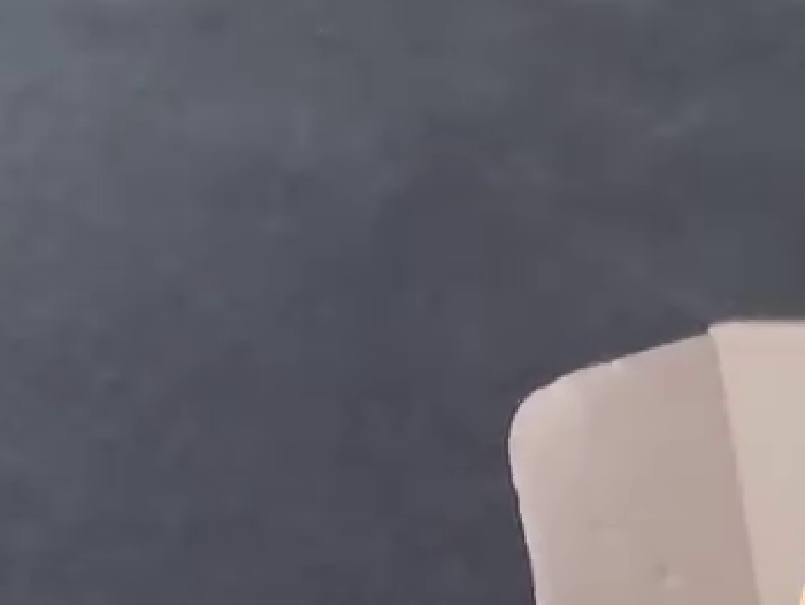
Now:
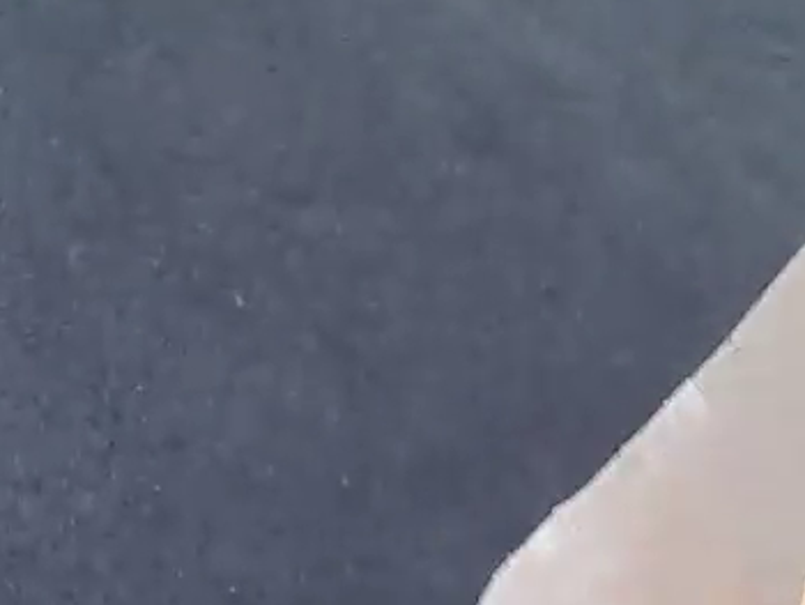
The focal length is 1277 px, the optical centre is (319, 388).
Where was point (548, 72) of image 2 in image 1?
[682, 306]
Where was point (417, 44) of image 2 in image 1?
[596, 289]
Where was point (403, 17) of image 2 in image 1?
[588, 271]
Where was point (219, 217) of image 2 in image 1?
[462, 392]
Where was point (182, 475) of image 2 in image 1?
[430, 531]
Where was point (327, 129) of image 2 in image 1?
[533, 343]
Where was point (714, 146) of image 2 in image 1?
hidden
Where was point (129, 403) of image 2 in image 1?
[402, 492]
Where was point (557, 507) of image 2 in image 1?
[655, 562]
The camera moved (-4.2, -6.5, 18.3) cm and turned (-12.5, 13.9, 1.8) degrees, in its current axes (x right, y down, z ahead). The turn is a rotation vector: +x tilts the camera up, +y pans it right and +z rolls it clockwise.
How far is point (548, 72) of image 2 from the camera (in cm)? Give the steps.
Same point in image 1: (682, 306)
Lens distortion: too large to triangulate
Estimated depth ≈ 35.0 cm
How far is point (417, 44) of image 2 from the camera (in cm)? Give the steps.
Same point in image 1: (596, 289)
Lens distortion: too large to triangulate
Estimated depth ≈ 34.4 cm
